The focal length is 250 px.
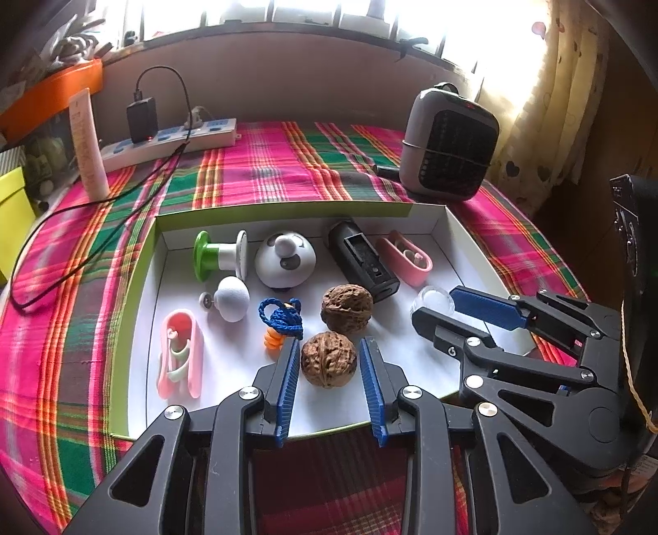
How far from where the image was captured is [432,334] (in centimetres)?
13.8

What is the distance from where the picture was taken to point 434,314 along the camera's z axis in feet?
0.440

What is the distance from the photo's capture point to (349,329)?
0.137 m

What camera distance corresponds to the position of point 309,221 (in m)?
0.185

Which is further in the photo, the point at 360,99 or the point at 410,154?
the point at 360,99

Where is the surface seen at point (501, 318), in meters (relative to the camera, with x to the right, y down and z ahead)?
(0.109, 0.024, 0.133)

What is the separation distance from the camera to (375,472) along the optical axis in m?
0.102

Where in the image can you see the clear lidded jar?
(433,302)

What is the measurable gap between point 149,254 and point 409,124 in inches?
10.83

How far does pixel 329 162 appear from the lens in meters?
0.305

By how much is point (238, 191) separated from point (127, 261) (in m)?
0.128

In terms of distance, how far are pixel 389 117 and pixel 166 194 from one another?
525 millimetres

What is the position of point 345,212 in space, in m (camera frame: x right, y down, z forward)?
(0.013, -0.051, 0.188)

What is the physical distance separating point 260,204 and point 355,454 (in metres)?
0.165

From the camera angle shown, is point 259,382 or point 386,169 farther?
point 386,169

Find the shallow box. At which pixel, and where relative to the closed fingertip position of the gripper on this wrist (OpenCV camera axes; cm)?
(287, 211), offset (-2.9, -8.3, 4.4)

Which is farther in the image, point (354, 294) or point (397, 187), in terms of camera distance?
point (397, 187)

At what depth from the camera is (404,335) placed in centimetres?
15.7

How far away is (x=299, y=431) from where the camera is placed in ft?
0.366
